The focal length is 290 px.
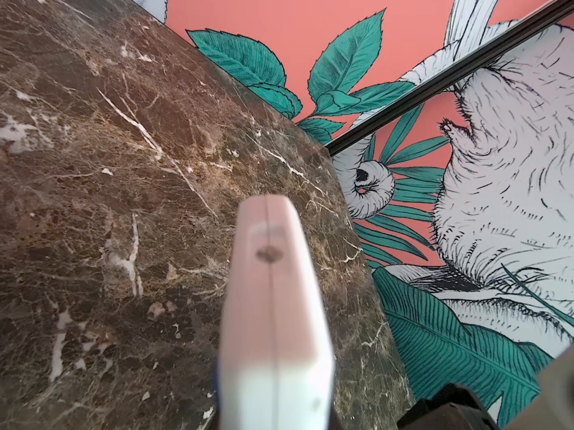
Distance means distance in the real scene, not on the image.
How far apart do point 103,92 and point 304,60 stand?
1.435 feet

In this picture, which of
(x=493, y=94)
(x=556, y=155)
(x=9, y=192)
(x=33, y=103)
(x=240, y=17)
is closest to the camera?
(x=9, y=192)

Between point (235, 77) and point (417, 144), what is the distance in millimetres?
515

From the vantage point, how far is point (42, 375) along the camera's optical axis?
0.163 m

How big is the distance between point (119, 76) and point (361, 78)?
1.843ft

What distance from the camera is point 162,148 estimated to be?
313mm

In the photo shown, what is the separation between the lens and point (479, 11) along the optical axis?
638mm

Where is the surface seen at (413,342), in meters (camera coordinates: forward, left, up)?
(0.739, -0.320, -0.304)

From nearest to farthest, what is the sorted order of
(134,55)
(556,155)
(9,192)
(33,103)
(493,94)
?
(9,192), (33,103), (134,55), (556,155), (493,94)

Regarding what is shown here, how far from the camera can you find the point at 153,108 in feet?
1.066

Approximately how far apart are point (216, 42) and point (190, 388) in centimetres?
50.2

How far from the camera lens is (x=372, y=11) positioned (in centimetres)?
55.9

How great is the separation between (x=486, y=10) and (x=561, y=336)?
650 millimetres

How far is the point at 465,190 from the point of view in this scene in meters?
0.727

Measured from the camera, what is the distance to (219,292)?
0.301 meters

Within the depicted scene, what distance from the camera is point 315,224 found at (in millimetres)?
580

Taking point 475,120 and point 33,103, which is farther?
point 475,120

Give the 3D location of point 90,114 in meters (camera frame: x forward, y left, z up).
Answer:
(0.256, 0.181, 0.086)

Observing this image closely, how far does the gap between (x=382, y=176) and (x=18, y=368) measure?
0.830 metres

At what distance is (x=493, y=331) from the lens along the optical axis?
65.9 cm

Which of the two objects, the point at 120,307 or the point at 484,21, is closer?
the point at 120,307

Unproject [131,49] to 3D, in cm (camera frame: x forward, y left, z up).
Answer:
(33.2, 18.4, 18.2)

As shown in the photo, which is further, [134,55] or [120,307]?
[134,55]
